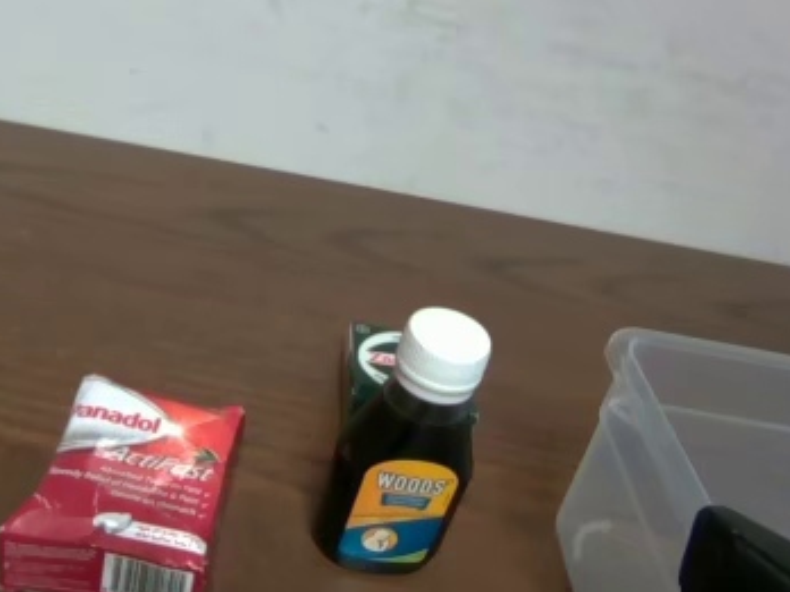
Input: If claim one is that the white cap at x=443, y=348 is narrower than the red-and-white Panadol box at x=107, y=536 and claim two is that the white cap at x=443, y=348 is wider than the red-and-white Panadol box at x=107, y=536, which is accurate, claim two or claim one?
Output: claim one
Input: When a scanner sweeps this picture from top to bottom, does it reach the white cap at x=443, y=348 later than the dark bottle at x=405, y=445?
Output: no
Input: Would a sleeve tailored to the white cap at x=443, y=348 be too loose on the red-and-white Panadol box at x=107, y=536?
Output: no
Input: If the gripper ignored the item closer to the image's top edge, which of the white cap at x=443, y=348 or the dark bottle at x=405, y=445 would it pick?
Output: the dark bottle
